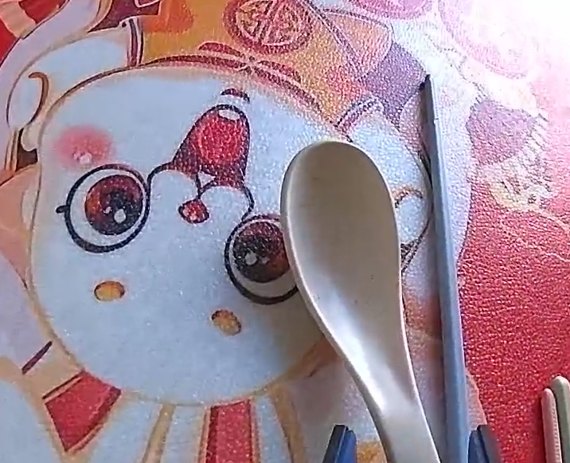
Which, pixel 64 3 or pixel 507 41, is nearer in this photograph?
pixel 64 3

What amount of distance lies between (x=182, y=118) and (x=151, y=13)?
0.057 metres

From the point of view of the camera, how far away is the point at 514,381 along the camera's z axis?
6.25 inches

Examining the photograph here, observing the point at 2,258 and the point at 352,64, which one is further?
the point at 352,64

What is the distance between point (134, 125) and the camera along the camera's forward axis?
16.1cm

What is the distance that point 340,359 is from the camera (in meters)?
0.145

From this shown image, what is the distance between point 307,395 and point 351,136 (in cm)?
9.8

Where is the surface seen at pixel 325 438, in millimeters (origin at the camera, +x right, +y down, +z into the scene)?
(10, 60, 133)

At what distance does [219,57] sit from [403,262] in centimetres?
10.6

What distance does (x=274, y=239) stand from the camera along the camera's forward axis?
157 mm

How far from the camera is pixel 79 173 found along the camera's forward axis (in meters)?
0.148

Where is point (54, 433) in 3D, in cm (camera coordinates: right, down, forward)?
(-6.5, 4.9, 11.4)

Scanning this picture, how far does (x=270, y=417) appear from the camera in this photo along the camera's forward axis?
0.433 feet

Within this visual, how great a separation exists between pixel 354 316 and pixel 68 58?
0.141 metres

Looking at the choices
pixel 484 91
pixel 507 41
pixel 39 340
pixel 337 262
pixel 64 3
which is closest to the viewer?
pixel 39 340

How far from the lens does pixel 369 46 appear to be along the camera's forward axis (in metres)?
0.211

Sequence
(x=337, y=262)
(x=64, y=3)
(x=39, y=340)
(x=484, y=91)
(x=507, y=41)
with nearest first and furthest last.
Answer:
(x=39, y=340), (x=337, y=262), (x=64, y=3), (x=484, y=91), (x=507, y=41)

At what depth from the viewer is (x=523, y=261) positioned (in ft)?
0.606

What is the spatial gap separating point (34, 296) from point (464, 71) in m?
0.212

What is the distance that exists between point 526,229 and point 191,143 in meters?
0.141

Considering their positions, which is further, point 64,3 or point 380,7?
point 380,7

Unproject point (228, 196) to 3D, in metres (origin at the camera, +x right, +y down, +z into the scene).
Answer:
(-0.019, -0.012, 0.159)

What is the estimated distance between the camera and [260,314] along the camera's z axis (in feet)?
0.475
